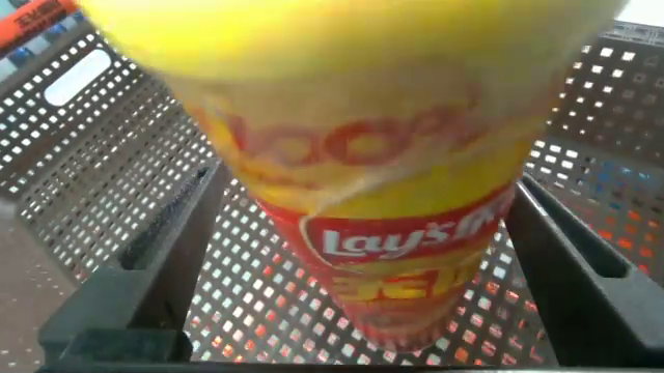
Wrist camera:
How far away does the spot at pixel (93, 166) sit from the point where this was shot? Close to 32.6 cm.
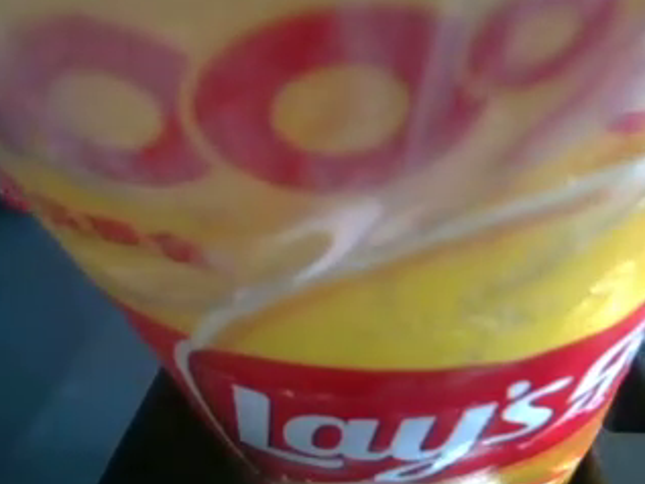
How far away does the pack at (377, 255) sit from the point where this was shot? Close to 4.5 cm.
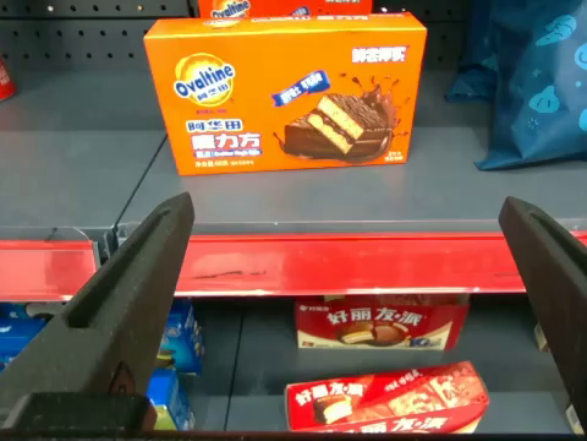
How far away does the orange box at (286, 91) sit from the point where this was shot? Close to 27.4 cm.
